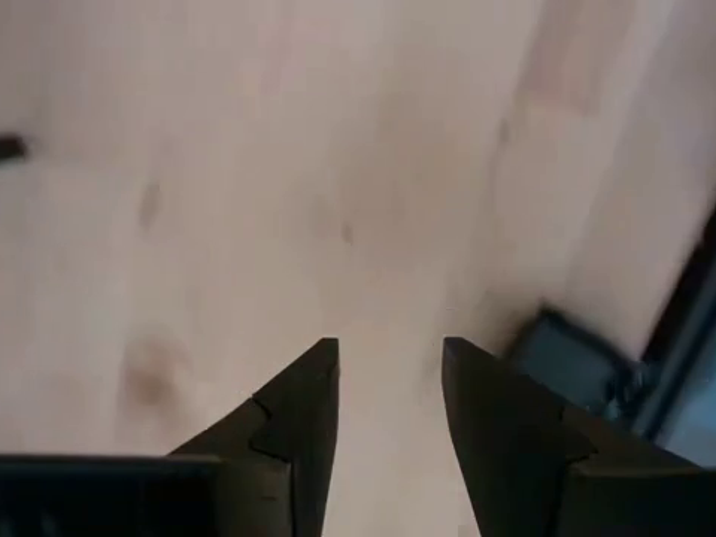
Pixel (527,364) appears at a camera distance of 22.1 cm.
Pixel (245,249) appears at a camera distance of 21.1 cm.
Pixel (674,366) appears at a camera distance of 22.7 cm.
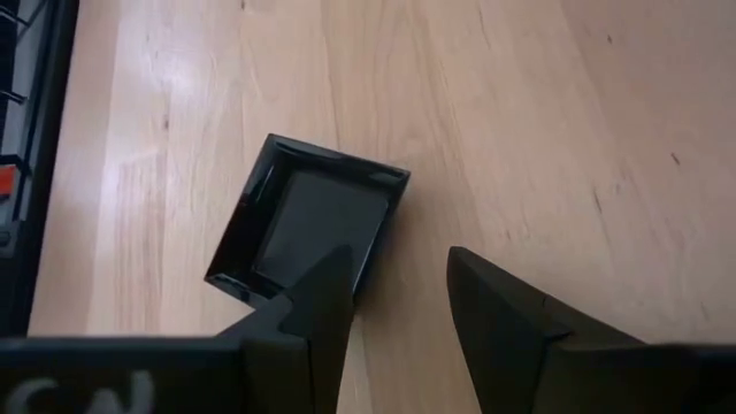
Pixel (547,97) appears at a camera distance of 13.2 cm.
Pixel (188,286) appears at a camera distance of 16.4 cm.
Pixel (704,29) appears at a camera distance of 12.0 cm.
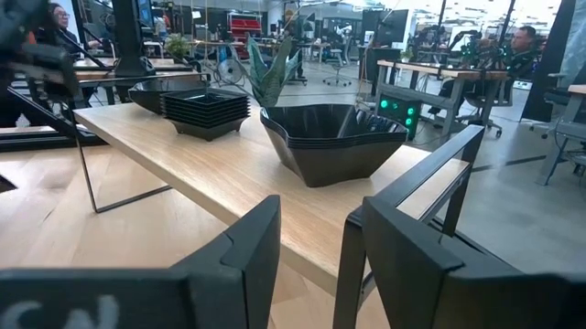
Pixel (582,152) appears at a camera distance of 270.3 cm.
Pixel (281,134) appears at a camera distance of 20.0 cm.
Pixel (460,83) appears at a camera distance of 273.3 cm.
